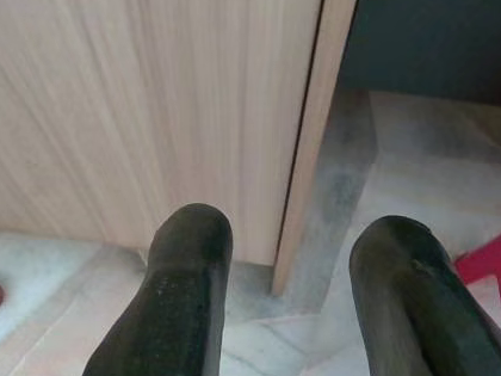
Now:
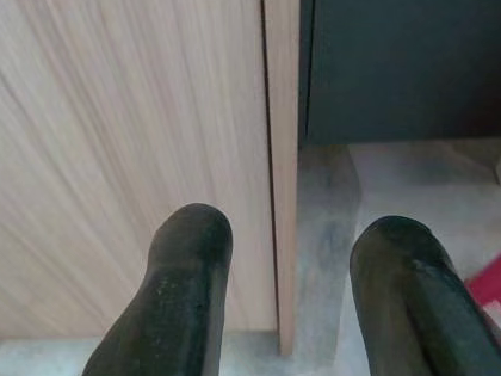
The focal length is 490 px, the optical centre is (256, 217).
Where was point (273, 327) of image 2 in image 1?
[270, 264]
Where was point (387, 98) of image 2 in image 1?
[429, 45]
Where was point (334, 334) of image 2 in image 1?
[326, 284]
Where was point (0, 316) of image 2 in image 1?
[0, 203]
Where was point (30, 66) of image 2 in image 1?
out of view
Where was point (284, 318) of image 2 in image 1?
[283, 253]
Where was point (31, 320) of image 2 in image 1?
[31, 213]
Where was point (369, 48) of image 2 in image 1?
out of view
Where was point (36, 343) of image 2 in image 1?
[30, 242]
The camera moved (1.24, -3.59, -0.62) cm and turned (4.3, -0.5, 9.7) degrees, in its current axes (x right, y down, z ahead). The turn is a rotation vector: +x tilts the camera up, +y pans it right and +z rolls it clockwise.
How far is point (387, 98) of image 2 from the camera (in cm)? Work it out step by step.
Match in image 1: (429, 45)
Lens distortion: small
With the camera's turn undone = (429, 45) rotated by (-4.3, 0.5, -9.7) degrees = (402, 59)
Parallax in y = 59 − 98 = -39 px
Pixels from centre = 59 − 217 = -158 px
Depth = (focal length × move down − pixels from centre × move ahead) ÷ parallax = (490 × (-3.59) − (-158) × (-0.62)) ÷ (-39) = (-1759.1 − 97.96) ÷ (-39) = -1857.06 ÷ (-39) = 47.6 cm
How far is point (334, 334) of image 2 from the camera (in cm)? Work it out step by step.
Match in image 1: (326, 284)
Lens distortion: small
With the camera's turn undone = (326, 284) rotated by (-4.3, 0.5, -9.7) degrees = (345, 308)
Parallax in y = 308 − 334 = -26 px
Pixels from centre = 308 − 217 = 91 px
Depth = (focal length × move down − pixels from centre × move ahead) ÷ parallax = (490 × (-3.59) − 91 × (-0.62)) ÷ (-26) = (-1759.1 − (-56.42)) ÷ (-26) = -1702.68 ÷ (-26) = 65.5 cm
